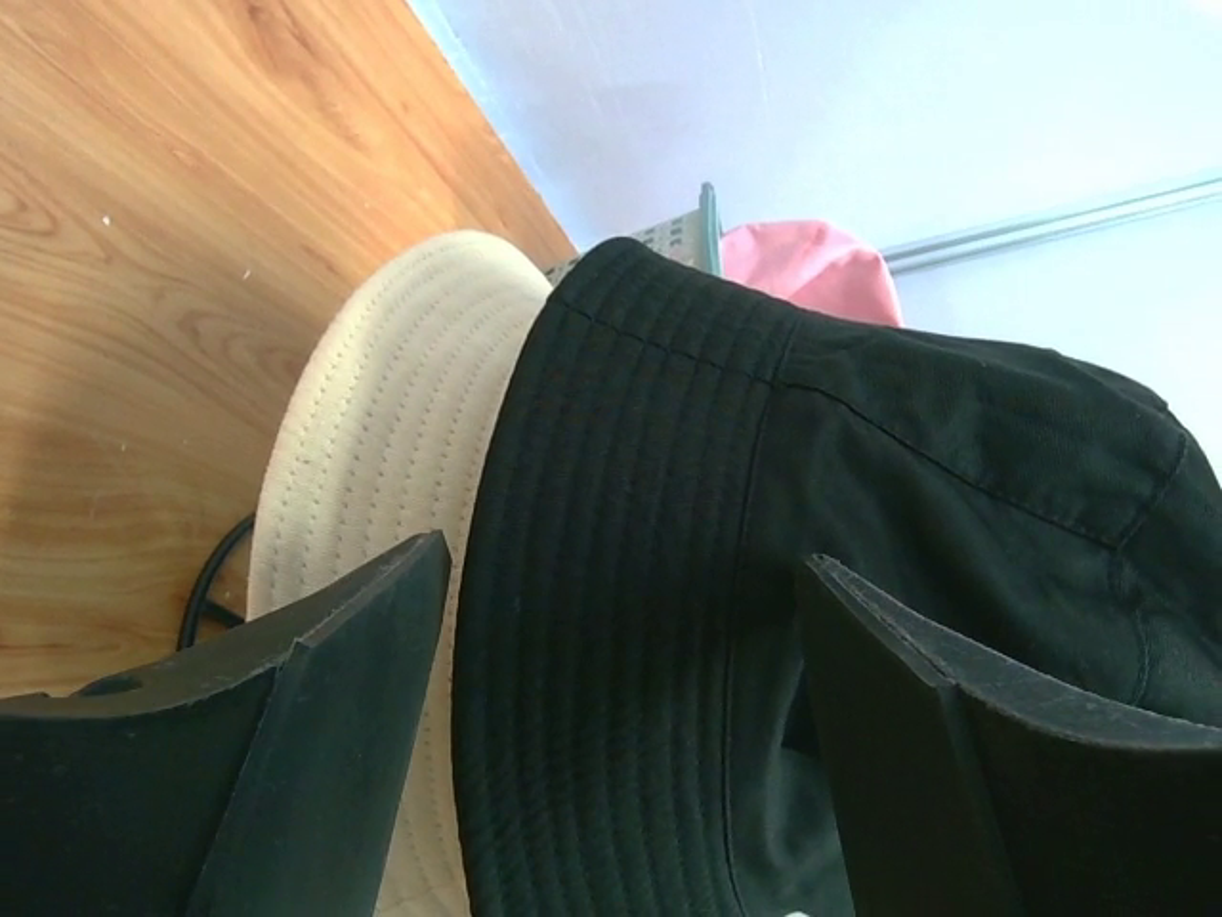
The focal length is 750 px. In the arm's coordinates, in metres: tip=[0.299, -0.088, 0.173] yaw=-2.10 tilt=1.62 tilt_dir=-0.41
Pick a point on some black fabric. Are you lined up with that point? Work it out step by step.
Black fabric: pixel (701, 434)
Going straight down, the gripper lands at: (618, 557)
Gap right in the image ≈ -0.008 m (measured in the arm's xy plane; from this camera angle, the point appears right of the landing spot)
Gap up in the image ≈ 0.022 m
Image right, in the arm's axes = (cos(yaw), sin(yaw)) = (cos(-2.10), sin(-2.10)) = (-0.505, -0.863)
Image up, in the arm's axes = (-sin(yaw), cos(yaw)) = (0.863, -0.505)
Move = gap right * image right + gap up * image up = -0.008 * (-0.505, -0.863) + 0.022 * (0.863, -0.505) = (0.023, -0.004) m
Goal = tip + move = (0.299, -0.088) + (0.023, -0.004) = (0.322, -0.092) m
Distance to move = sqrt(0.023^2 + (-0.004)^2) = 0.023 m
Lined up (within 0.02 m)? 0.023 >= 0.02, so no
